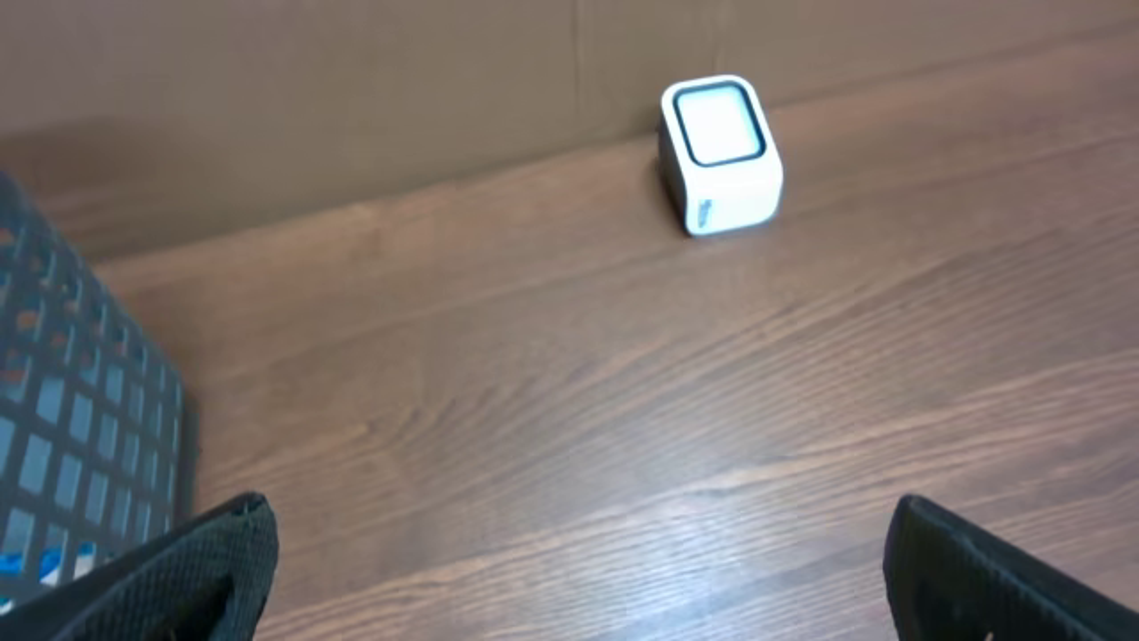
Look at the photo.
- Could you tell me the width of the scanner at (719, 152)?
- 10.0 centimetres.
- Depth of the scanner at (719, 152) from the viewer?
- 51.1 centimetres.
